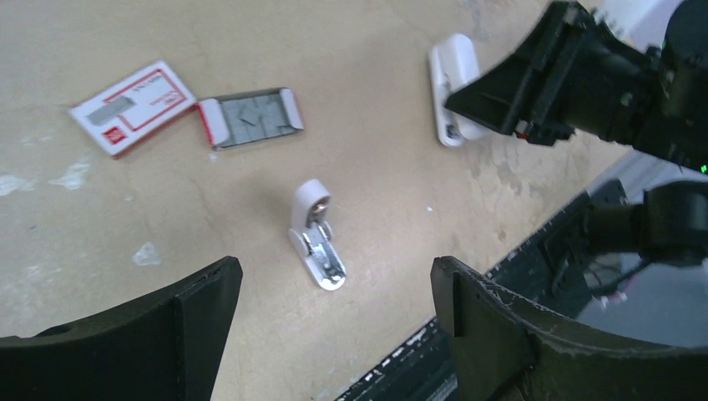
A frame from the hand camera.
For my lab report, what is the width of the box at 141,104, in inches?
1.5 inches
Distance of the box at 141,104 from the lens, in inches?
9.6 inches
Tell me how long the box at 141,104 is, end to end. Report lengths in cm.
6.8 centimetres
